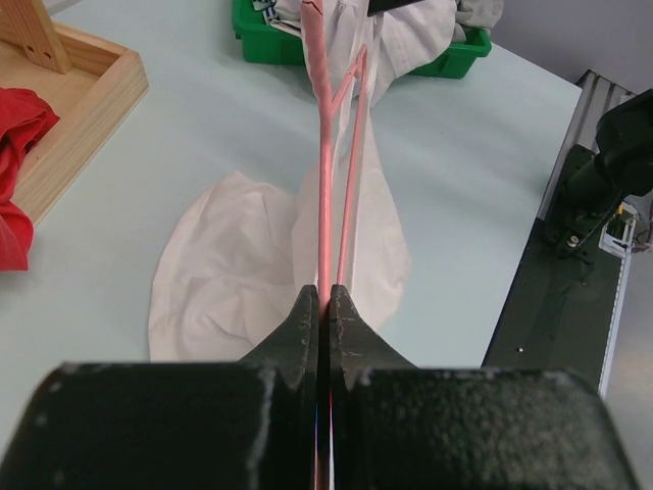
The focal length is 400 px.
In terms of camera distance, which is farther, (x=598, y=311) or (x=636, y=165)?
(x=598, y=311)

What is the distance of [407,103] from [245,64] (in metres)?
0.238

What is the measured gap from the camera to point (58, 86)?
482 mm

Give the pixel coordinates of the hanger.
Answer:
(324, 174)

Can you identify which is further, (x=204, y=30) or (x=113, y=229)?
(x=204, y=30)

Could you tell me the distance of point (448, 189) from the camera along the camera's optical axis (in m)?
0.515

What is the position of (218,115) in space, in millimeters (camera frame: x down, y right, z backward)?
(-169, -142, -506)

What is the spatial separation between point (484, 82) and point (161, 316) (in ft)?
1.925

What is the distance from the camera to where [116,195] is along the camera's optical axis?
42.9cm

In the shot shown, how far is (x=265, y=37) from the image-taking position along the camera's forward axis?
20.63 inches

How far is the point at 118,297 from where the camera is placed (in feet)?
1.240

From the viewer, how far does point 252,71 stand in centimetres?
55.5

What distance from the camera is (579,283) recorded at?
0.477 m

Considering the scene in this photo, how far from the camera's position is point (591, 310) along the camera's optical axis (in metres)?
0.461

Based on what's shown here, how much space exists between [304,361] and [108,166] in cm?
45.2

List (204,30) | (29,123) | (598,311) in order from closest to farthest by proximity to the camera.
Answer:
1. (29,123)
2. (598,311)
3. (204,30)

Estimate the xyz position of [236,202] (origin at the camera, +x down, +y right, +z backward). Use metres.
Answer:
(-0.049, -0.102, -0.432)

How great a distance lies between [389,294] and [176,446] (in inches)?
15.39
